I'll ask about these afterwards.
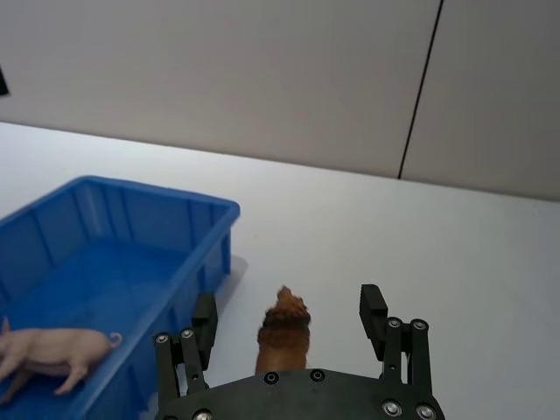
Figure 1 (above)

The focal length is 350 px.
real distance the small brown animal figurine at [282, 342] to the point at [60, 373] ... 150 mm
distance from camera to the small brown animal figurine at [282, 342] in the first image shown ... 206 mm
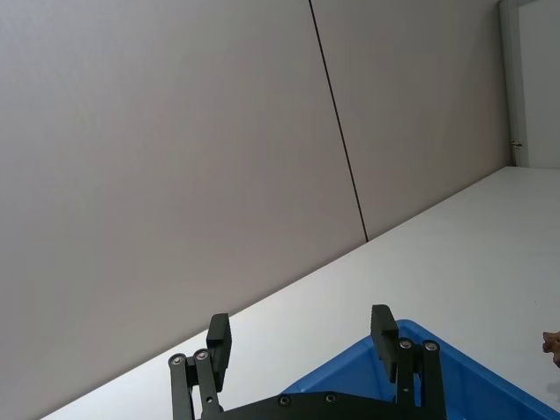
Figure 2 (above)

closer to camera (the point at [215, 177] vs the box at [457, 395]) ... the box at [457, 395]
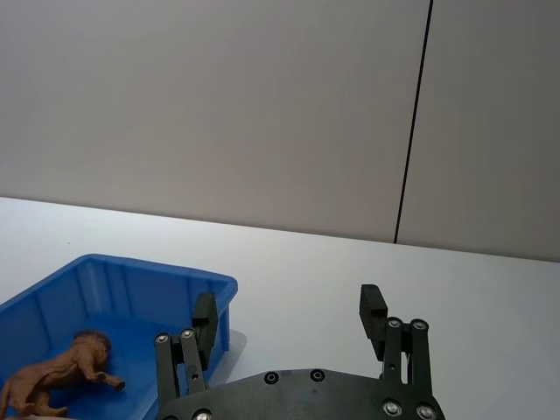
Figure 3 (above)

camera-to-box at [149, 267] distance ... 349 mm
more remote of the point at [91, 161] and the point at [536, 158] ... the point at [91, 161]
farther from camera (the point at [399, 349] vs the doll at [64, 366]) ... the doll at [64, 366]
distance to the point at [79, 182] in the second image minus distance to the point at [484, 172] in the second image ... -361 mm
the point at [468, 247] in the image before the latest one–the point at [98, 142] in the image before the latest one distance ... 558 mm
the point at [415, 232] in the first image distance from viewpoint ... 422 mm
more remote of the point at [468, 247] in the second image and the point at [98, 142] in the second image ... the point at [468, 247] in the second image
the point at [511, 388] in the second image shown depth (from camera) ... 244 mm
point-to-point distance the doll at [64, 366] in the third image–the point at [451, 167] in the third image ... 515 mm
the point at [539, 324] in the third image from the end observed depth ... 305 mm
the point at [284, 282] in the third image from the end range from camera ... 339 mm
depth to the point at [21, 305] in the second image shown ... 411 mm
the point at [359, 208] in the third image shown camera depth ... 554 mm
